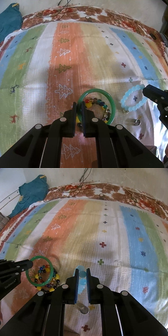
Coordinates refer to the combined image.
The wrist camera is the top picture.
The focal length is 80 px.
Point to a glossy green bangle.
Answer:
(109, 98)

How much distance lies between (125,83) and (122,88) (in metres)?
0.024

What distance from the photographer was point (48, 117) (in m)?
0.145

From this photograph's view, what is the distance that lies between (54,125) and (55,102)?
11.0 centimetres

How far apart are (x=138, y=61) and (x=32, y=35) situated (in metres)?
0.495

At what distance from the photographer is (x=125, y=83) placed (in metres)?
0.206

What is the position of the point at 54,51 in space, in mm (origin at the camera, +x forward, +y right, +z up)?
(231, -96, 109)

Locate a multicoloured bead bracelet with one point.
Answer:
[101, 103]

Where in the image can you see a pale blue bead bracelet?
[126, 98]

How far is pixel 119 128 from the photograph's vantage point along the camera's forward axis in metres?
0.059

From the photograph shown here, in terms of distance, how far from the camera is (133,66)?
0.243 m

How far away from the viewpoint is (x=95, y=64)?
224 millimetres

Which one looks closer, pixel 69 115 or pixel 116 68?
pixel 69 115

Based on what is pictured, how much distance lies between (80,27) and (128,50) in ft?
0.848

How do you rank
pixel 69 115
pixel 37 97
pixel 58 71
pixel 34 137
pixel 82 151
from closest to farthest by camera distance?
1. pixel 34 137
2. pixel 69 115
3. pixel 82 151
4. pixel 37 97
5. pixel 58 71

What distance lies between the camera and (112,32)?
0.362 meters

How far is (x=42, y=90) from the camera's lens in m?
0.169

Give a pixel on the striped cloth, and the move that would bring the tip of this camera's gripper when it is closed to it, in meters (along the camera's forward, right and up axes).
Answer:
(38, 64), offset (0.070, -0.122, 0.094)

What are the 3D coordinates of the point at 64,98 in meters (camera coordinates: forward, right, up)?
(0.171, -0.043, -0.034)

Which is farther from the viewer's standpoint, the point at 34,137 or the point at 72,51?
the point at 72,51

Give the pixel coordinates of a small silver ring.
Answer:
(137, 122)

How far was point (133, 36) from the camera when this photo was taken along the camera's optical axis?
0.405 m
